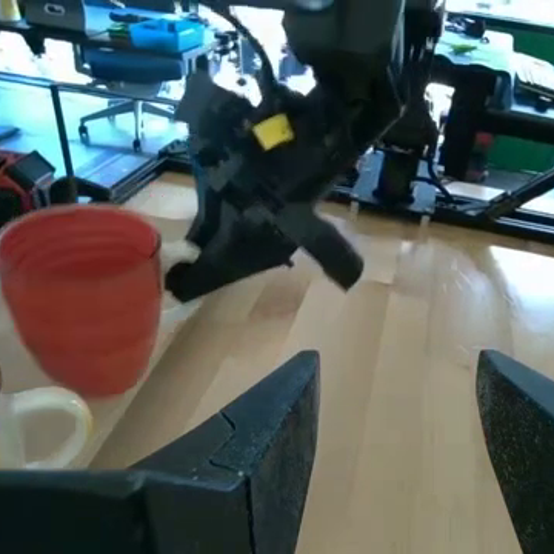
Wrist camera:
range to the red mug at pixel <80, 256> from gripper tips:
28.9 cm
